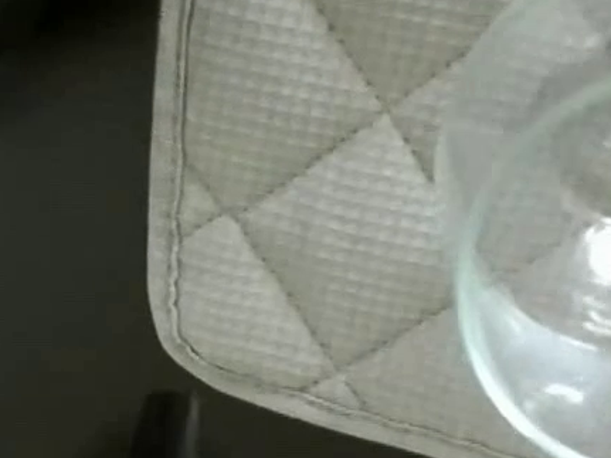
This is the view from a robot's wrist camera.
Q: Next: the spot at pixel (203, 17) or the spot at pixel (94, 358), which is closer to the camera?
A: The spot at pixel (203, 17).
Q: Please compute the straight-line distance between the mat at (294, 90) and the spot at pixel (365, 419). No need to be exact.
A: About 10 cm.
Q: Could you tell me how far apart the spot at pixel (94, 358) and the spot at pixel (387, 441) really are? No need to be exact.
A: About 10 cm.
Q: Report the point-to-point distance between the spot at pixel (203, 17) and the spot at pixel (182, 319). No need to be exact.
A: About 9 cm.
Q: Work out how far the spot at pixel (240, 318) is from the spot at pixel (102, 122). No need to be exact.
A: About 7 cm.
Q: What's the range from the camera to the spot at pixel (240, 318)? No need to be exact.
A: About 31 cm.
